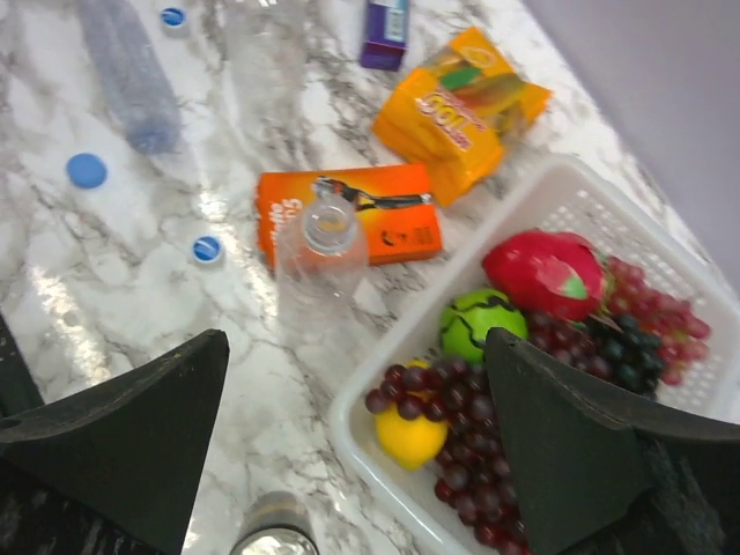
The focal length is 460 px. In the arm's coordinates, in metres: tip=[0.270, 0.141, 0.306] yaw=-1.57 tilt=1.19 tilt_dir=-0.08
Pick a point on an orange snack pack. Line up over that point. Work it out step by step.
Orange snack pack: at (453, 116)
Where the gripper would land: (299, 395)
Offset right in the image ≈ 0.138 m
Offset up in the image ≈ 0.272 m
Image right, in the arm's axes = (cos(yaw), sin(yaw)) = (cos(-1.57), sin(-1.57)) = (0.001, -1.000)
Image up, in the arm's axes = (-sin(yaw), cos(yaw)) = (1.000, 0.001)
Move = offset right · image right + offset up · image up = 0.138 · (0.001, -1.000) + 0.272 · (1.000, 0.001) = (0.272, -0.138) m
Target = tip + move = (0.270, 0.141) + (0.272, -0.138) = (0.542, 0.003) m
Distance to move = √(0.272² + (-0.138)²) = 0.305 m
Already lined up (within 0.02 m)? 0.305 ≥ 0.02, so no
